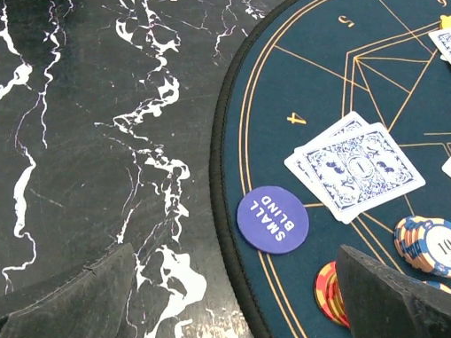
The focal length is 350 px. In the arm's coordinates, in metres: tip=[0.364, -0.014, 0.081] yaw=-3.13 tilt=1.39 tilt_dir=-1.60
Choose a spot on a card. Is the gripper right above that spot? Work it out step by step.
Card: pixel (361, 168)
Going straight down, the gripper lands at: (216, 293)
Gap right in the image ≈ 0.106 m
Gap up in the image ≈ 0.098 m
Image right, in the arm's axes = (cos(yaw), sin(yaw)) = (cos(-3.13), sin(-3.13)) = (-1.000, -0.012)
Image up, in the arm's axes = (-sin(yaw), cos(yaw)) = (0.012, -1.000)
Move = gap right · image right + gap up · image up = 0.106 · (-1.000, -0.012) + 0.098 · (0.012, -1.000) = (-0.105, -0.099) m
New position = tip + move = (0.364, -0.014) + (-0.105, -0.099) = (0.259, -0.113) m
Length of the move = √((-0.105)² + (-0.099)²) = 0.144 m
Lined up (within 0.02 m)? 0.144 ≥ 0.02, so no
